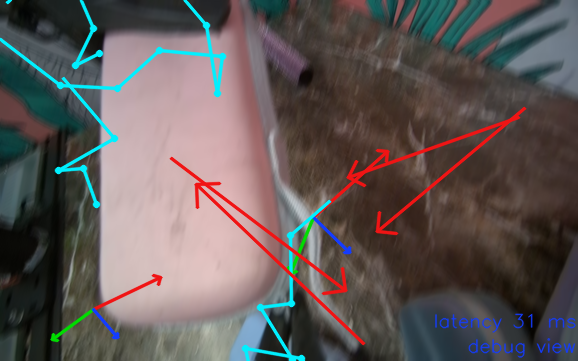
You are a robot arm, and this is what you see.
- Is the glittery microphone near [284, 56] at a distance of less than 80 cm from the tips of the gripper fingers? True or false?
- true
